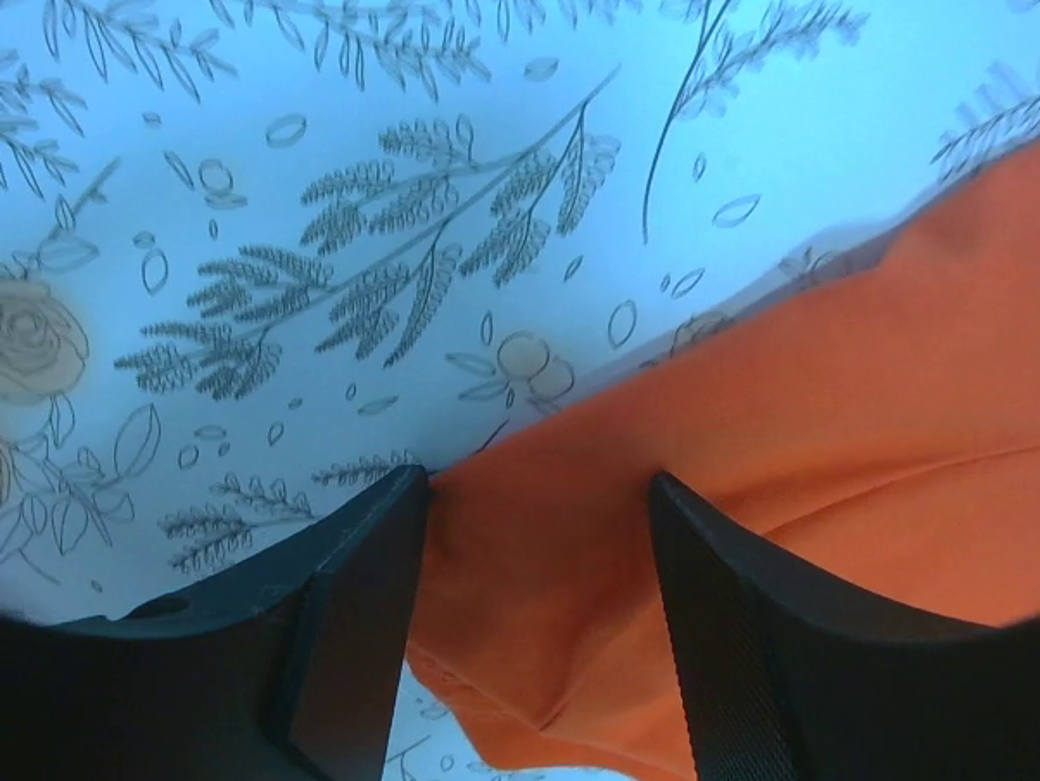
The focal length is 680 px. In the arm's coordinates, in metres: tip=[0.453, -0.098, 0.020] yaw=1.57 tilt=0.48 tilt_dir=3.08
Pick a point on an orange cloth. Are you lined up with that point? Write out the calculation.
Orange cloth: pixel (900, 424)
Where the gripper would land: (533, 482)
Gap right in the image ≈ 0.075 m
Gap up in the image ≈ 0.017 m
Image right, in the arm's axes = (cos(yaw), sin(yaw)) = (cos(1.57), sin(1.57)) = (0.001, 1.000)
Image up, in the arm's axes = (-sin(yaw), cos(yaw)) = (-1.000, 0.001)
Move = gap right × image right + gap up × image up = 0.075 × (0.001, 1.000) + 0.017 × (-1.000, 0.001) = (-0.017, 0.075) m
New position = tip + move = (0.453, -0.098) + (-0.017, 0.075) = (0.436, -0.023) m
Distance to move = √((-0.017)² + 0.075²) = 0.077 m
Lined up (within 0.02 m)? 0.077 ≥ 0.02, so no
